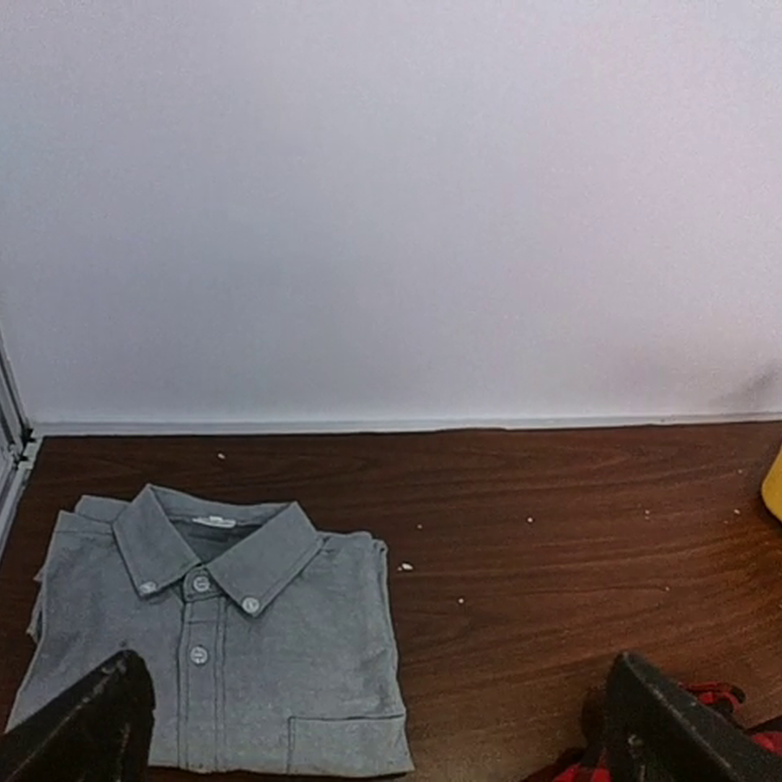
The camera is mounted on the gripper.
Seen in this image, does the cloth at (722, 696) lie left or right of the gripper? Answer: right
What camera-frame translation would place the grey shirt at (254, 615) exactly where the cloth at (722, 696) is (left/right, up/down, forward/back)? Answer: 34.3 centimetres to the right, 7.2 centimetres down, 4.4 centimetres back
